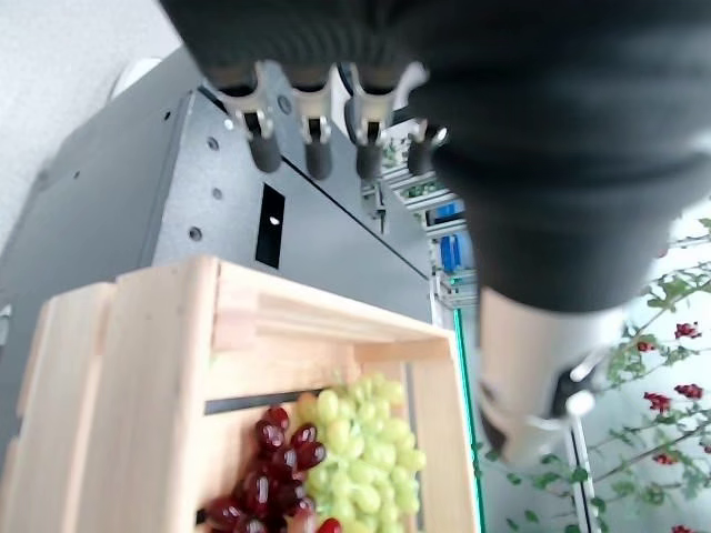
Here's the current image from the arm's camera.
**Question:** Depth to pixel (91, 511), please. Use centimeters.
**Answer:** 11.0

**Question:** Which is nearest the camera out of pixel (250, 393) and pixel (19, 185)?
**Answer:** pixel (250, 393)

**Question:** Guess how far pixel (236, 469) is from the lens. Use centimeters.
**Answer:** 24.6

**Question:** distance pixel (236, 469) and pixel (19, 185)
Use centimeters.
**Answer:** 59.7

